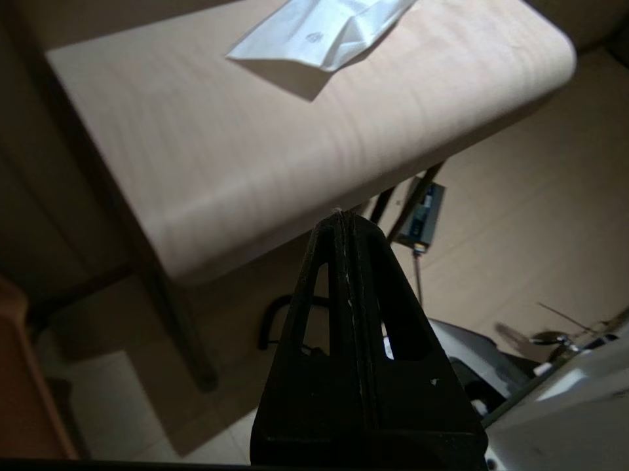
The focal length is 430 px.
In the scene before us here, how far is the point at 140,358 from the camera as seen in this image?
3.342 ft

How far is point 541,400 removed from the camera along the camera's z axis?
37.6 cm

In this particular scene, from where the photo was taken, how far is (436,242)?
4.054ft

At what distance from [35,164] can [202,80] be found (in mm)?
491

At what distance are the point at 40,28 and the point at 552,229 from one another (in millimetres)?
1368

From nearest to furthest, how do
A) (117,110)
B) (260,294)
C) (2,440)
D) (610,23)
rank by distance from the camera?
1. (117,110)
2. (2,440)
3. (260,294)
4. (610,23)

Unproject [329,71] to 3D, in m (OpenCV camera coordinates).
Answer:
(0.012, -0.140, 0.363)

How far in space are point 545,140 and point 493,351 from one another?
3.254 ft

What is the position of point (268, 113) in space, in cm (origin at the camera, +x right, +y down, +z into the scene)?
(-3.6, -9.5, 33.1)

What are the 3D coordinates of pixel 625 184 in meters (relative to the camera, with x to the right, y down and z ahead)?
(1.045, -0.171, 1.434)

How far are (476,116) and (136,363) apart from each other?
946 mm

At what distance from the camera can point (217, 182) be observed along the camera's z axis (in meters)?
0.298

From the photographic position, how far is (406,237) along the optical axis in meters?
1.223

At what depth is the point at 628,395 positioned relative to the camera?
0.840ft

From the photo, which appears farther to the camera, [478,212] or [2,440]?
[478,212]

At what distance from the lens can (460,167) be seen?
4.541 ft

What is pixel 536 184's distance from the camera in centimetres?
139.2

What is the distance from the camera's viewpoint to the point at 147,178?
291 mm

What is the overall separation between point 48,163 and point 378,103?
58.9cm

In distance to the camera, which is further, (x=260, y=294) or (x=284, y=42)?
(x=260, y=294)

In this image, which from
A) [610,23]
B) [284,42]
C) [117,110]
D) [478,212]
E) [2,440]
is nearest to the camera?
[117,110]

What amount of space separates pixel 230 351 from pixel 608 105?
162.6 centimetres

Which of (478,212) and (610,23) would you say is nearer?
(478,212)
